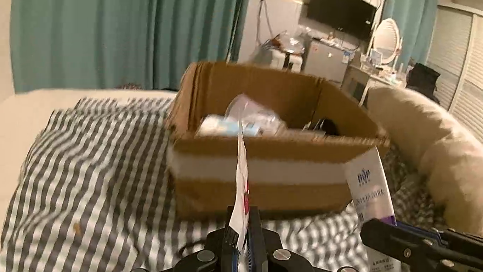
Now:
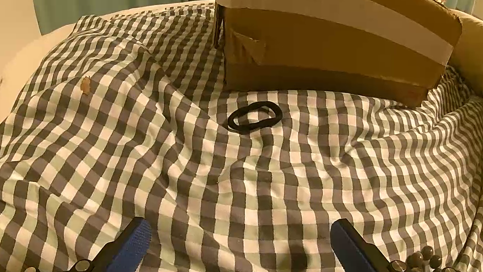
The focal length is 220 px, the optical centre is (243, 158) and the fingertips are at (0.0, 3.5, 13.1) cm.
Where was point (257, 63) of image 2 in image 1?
[198, 210]
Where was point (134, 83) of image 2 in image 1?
[111, 225]
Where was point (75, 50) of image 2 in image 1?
[55, 169]
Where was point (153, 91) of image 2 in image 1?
[124, 227]
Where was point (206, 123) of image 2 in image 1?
[164, 258]
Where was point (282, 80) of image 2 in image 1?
[219, 214]
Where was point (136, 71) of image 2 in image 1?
[110, 208]
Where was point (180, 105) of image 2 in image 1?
[145, 243]
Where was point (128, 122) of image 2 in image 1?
[111, 256]
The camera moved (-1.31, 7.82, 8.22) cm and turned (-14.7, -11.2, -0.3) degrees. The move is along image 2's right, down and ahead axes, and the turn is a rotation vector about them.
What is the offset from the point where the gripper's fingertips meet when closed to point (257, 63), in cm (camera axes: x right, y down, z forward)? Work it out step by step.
In image 1: (198, 210)
Lens distortion: too large to triangulate
Depth by eye ≈ 18.2 cm
Right of the camera ≈ 1.3 cm
Down from the camera ≈ -8.4 cm
From the fingertips = (right, down, depth) - fingertips = (1.3, -8.4, 18.2) - (0.0, 3.5, 13.1) = (1.3, -11.9, 5.1) cm
Would closing now pinch that exact spot? no
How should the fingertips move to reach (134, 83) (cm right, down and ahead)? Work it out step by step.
In image 1: (111, 225)
Lens distortion: too large to triangulate
Depth by eye ≈ 17.2 cm
Right of the camera ≈ -9.7 cm
Down from the camera ≈ -6.7 cm
From the fingertips = (right, down, depth) - fingertips = (-9.7, -6.7, 17.2) - (0.0, 3.5, 13.1) = (-9.7, -10.2, 4.1) cm
Would closing now pinch that exact spot? no
